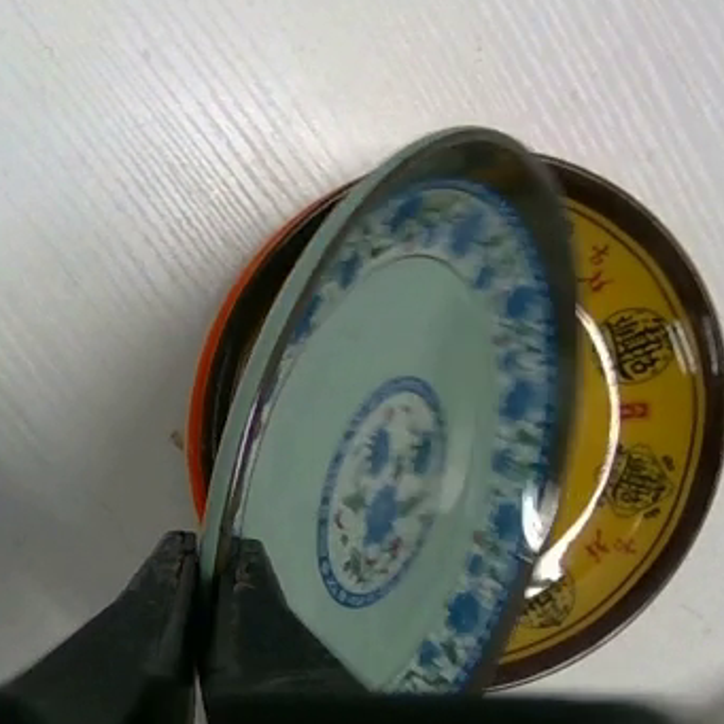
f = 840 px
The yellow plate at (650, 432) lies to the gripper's right.
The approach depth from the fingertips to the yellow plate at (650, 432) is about 8.1 cm.
